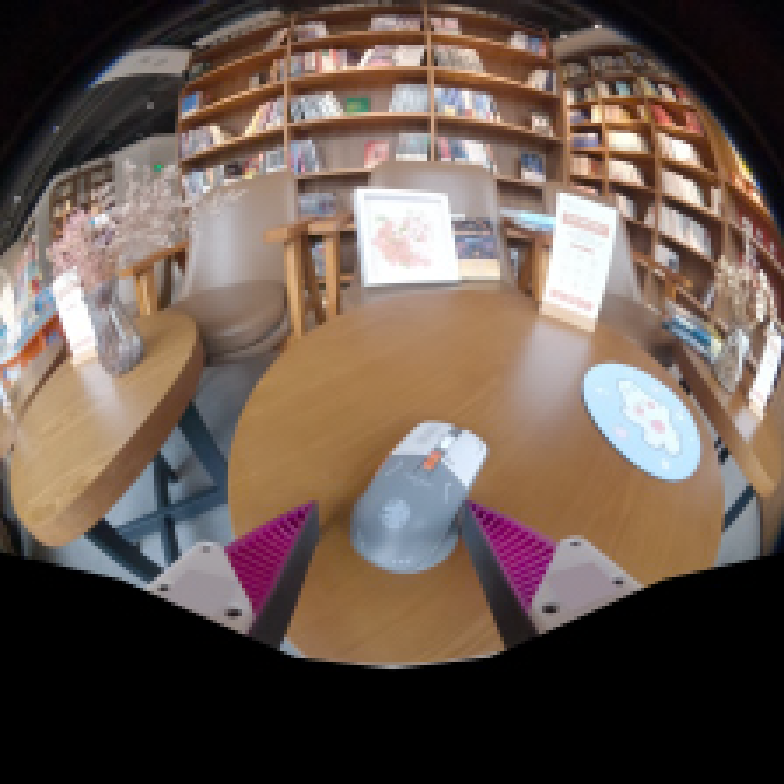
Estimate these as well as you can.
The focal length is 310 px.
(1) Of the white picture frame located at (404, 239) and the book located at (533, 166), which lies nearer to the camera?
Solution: white picture frame
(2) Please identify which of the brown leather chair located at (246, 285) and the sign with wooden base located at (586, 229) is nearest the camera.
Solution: sign with wooden base
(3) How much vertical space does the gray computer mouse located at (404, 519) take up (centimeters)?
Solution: 3.7
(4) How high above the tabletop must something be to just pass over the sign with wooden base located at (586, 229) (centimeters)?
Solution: 20.4
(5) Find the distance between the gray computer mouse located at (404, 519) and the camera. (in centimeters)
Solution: 16.6
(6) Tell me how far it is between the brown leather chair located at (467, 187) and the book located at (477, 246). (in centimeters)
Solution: 24.0
